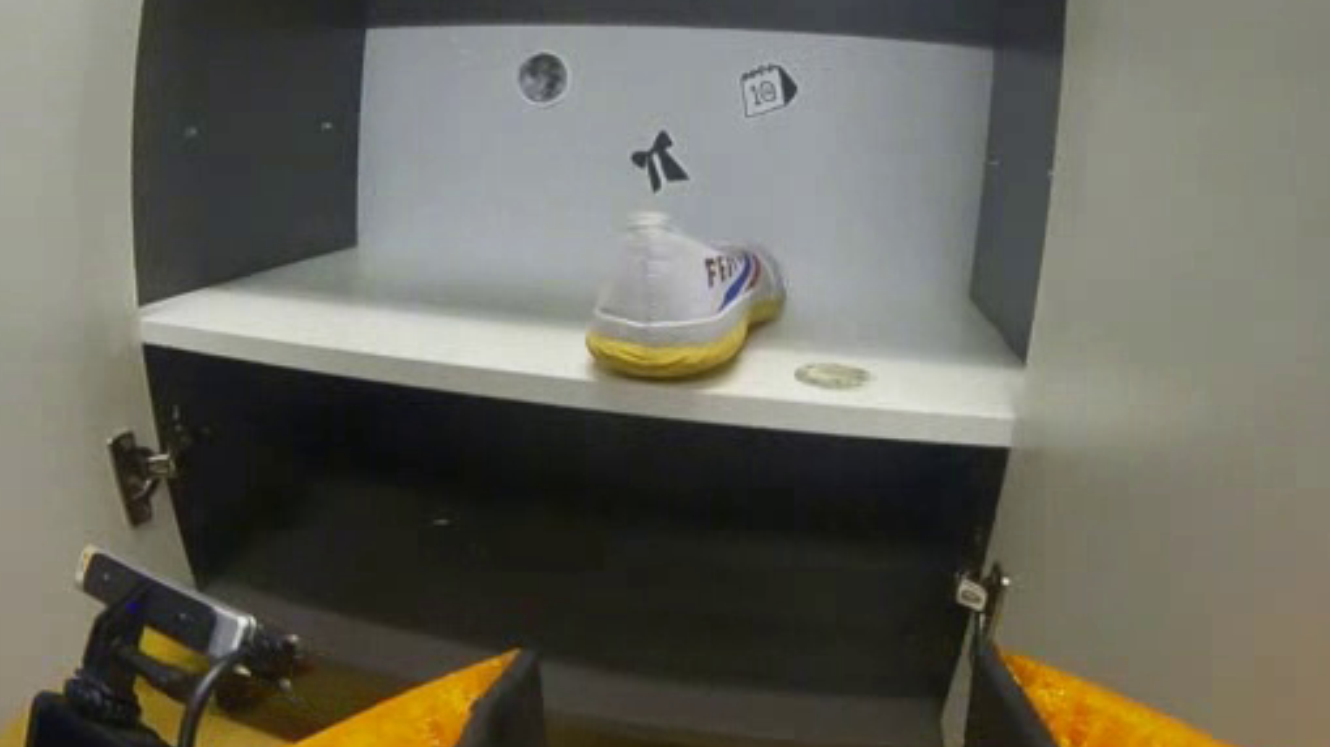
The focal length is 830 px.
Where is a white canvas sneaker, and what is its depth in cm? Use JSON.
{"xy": [701, 291], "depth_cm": 34.7}
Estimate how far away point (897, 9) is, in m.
0.545
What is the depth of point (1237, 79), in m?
0.168
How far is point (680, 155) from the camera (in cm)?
58.1
